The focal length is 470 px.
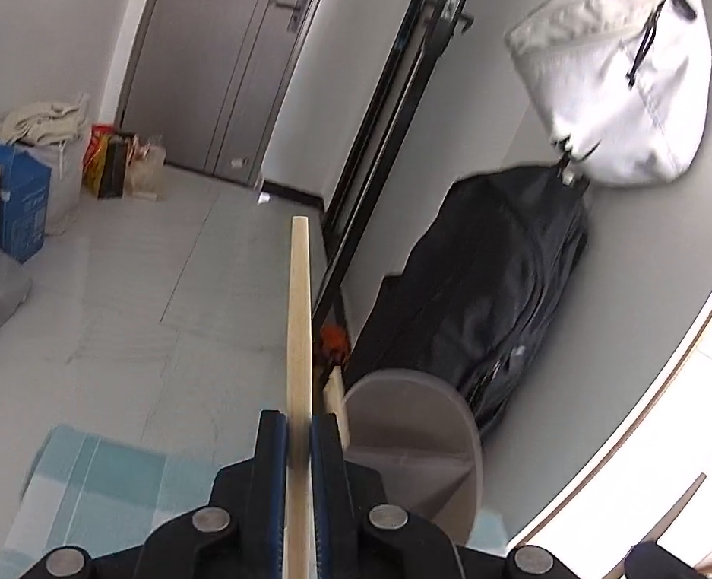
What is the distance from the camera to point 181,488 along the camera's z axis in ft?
1.12

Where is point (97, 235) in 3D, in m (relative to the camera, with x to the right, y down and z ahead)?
(-0.880, -0.196, 1.428)

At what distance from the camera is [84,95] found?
1.79m

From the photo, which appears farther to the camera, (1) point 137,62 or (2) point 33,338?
(1) point 137,62

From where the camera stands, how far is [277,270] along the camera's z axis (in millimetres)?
1745

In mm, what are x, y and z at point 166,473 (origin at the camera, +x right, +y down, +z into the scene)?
(-156, 154, 348)

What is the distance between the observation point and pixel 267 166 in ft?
8.09

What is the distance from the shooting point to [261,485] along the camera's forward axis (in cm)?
8.4

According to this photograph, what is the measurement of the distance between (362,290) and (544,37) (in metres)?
1.11

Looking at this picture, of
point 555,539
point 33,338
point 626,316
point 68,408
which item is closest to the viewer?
point 626,316

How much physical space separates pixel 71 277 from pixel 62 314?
0.19 m

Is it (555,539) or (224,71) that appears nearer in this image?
(555,539)

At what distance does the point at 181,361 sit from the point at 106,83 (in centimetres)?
178.5

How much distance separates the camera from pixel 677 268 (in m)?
0.40

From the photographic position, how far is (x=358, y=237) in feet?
3.59

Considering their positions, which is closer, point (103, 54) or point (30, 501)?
point (30, 501)

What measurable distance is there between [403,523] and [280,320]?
139.4cm

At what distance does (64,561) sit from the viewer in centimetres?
5.5

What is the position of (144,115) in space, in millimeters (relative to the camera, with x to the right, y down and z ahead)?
(-1115, -964, 2230)

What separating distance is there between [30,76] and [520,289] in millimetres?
1678

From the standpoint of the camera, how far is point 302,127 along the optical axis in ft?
7.80

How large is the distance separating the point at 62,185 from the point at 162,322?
58.8 cm

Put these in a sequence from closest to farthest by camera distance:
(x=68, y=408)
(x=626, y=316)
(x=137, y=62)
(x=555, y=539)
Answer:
1. (x=626, y=316)
2. (x=555, y=539)
3. (x=68, y=408)
4. (x=137, y=62)
